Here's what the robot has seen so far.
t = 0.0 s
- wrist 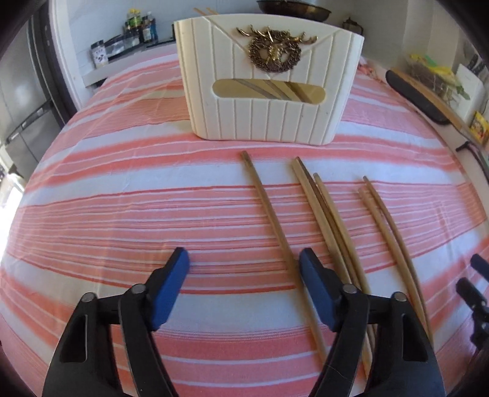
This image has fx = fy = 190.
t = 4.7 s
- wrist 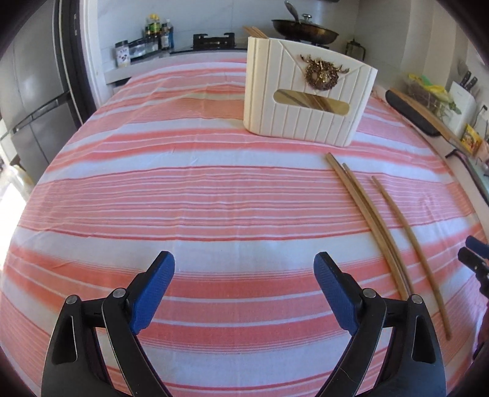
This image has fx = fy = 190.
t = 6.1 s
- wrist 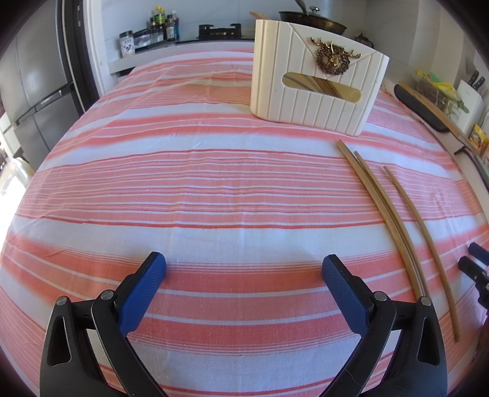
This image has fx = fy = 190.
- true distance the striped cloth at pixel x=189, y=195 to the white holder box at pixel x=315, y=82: 0.18 m.
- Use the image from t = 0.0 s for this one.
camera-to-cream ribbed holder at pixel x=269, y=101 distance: 0.14 m.
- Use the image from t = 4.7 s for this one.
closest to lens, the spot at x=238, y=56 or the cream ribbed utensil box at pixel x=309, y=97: The cream ribbed utensil box at pixel x=309, y=97.
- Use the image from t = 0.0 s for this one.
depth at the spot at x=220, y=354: 0.08 m.
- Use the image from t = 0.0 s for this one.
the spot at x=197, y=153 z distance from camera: 0.17 m.
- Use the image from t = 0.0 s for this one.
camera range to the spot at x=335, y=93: 0.13 m.
